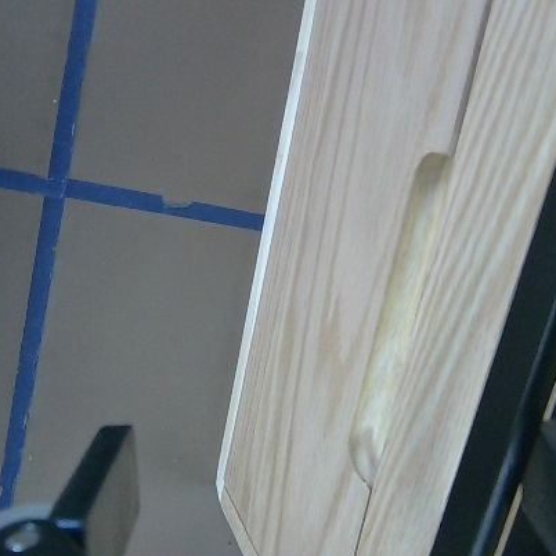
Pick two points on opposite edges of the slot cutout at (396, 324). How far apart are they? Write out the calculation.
Physical size: about 12.1 cm
Edge pixels: (359, 473), (439, 154)
Size in the image = sqrt((439 - 359)^2 + (473 - 154)^2) = 329 px
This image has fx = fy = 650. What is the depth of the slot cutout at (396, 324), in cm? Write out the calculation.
Depth = focal length * physical size / size in the image = 650 * 12.1 / 329 = 23.9 cm
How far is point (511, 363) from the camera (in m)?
0.130
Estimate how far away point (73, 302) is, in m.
0.346
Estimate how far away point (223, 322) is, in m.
0.379
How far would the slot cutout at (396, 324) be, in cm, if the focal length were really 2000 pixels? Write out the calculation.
Depth = focal length * physical size / size in the image = 2000 * 12.1 / 329 = 73.6 cm
